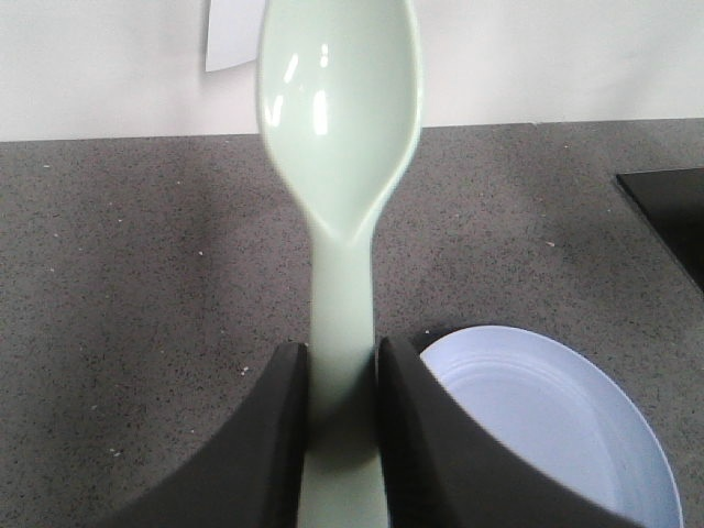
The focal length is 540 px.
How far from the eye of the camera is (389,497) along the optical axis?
0.10 metres

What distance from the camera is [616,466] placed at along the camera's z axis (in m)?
0.42

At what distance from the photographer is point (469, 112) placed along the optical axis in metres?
0.66

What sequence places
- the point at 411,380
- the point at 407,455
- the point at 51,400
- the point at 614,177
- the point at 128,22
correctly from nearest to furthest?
the point at 407,455 → the point at 411,380 → the point at 51,400 → the point at 128,22 → the point at 614,177

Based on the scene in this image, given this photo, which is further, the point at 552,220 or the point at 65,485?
the point at 552,220

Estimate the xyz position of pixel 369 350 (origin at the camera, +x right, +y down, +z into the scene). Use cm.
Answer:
(0.6, 2.2, 11.0)

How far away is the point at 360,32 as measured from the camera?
14.8 cm

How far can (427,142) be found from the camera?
63.1cm

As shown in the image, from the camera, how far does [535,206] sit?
60.0cm

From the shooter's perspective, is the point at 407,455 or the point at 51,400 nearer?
the point at 407,455

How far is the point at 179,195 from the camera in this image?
20.21 inches

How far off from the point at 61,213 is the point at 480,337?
375 mm

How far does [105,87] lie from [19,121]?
0.09m

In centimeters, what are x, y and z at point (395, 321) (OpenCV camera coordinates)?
(4.7, 7.0, 47.4)

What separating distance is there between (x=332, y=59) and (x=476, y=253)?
0.42m

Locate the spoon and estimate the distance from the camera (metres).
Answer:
(339, 144), 0.146 metres

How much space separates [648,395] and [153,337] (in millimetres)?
425

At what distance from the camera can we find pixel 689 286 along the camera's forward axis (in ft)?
1.89
